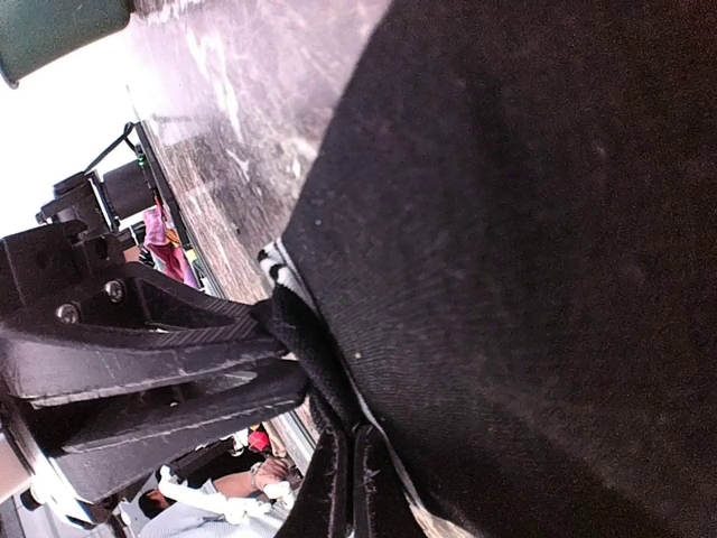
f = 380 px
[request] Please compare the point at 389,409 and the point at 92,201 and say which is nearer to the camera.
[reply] The point at 389,409
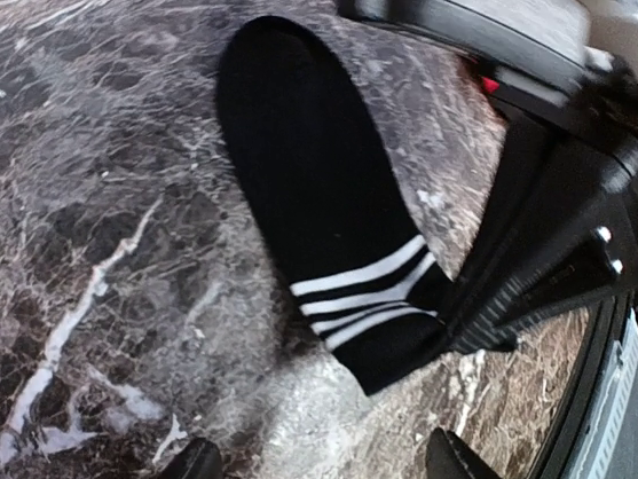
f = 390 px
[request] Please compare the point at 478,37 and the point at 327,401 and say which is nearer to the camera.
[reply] The point at 478,37
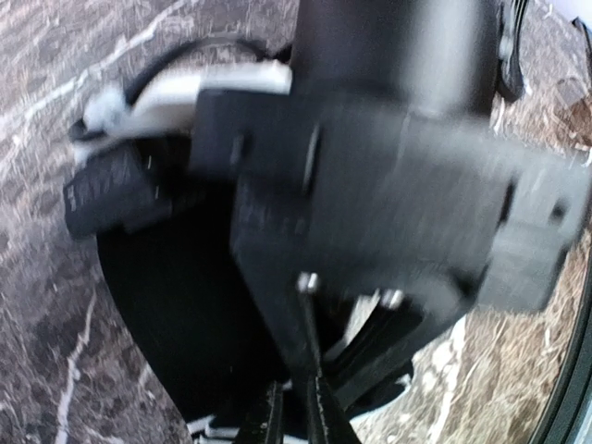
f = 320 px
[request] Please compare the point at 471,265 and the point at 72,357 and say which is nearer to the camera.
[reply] The point at 471,265
